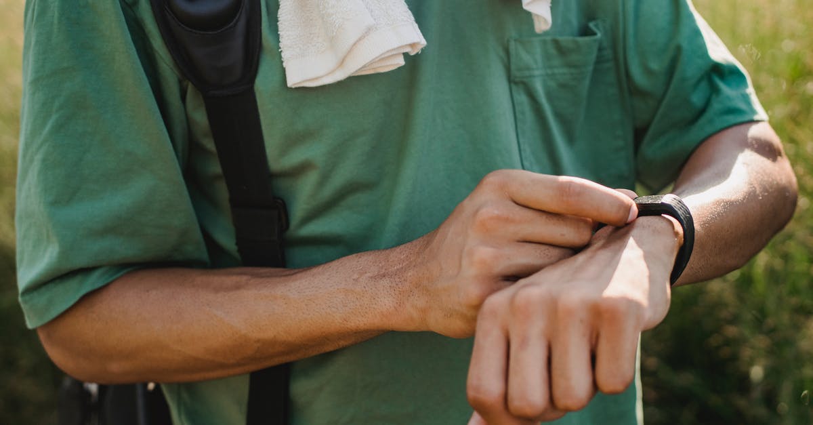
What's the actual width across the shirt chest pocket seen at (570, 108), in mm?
89 millimetres
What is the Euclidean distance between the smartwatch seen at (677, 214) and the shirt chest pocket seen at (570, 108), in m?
0.191 metres
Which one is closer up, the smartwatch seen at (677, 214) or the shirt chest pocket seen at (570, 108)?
The smartwatch
